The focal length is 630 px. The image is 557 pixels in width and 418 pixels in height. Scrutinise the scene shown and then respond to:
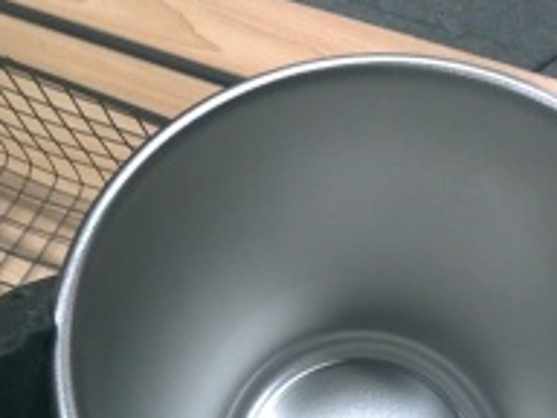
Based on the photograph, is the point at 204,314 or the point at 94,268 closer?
the point at 94,268

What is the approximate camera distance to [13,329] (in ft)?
0.240

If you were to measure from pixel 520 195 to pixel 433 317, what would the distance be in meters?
0.032

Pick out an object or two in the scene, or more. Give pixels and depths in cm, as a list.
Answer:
- steel cup (404,338): 12.3 cm

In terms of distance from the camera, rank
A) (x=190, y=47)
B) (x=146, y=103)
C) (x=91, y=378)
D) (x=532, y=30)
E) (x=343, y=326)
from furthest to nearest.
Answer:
1. (x=532, y=30)
2. (x=190, y=47)
3. (x=146, y=103)
4. (x=343, y=326)
5. (x=91, y=378)

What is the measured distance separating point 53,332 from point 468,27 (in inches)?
50.60

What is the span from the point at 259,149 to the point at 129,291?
0.093 ft

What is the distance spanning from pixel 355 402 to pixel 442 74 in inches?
2.64

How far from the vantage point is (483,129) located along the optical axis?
0.095 m

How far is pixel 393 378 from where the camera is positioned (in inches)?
4.97

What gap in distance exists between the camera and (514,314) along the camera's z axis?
10.2 cm

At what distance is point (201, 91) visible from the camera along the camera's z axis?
31.2cm

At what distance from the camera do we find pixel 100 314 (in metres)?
0.084

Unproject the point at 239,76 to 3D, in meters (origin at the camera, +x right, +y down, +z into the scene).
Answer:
(-0.018, -0.063, 0.311)

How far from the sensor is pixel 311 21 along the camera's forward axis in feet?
1.101

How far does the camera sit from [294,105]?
0.313 feet

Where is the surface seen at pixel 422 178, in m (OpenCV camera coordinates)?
(0.023, -0.005, 0.101)
